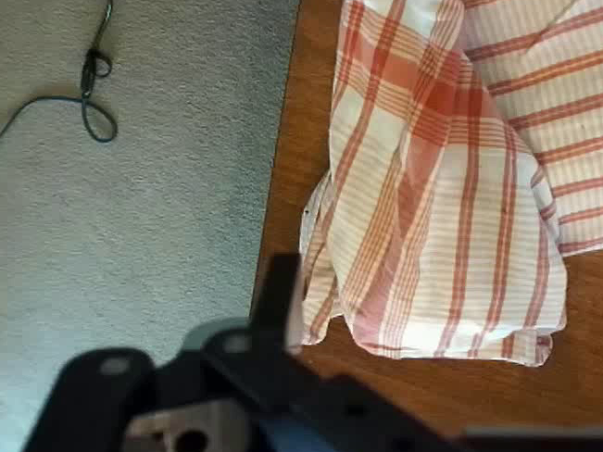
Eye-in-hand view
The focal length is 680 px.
The camera sees the spot at pixel (429, 149) at a depth of 448 mm.
Between the spot at pixel (291, 248) and the spot at pixel (240, 332), the distance is 503 mm.
The distance between the lens and the spot at pixel (67, 382) is 107 mm.
Measured from the camera, the spot at pixel (291, 248) is 622 mm away.
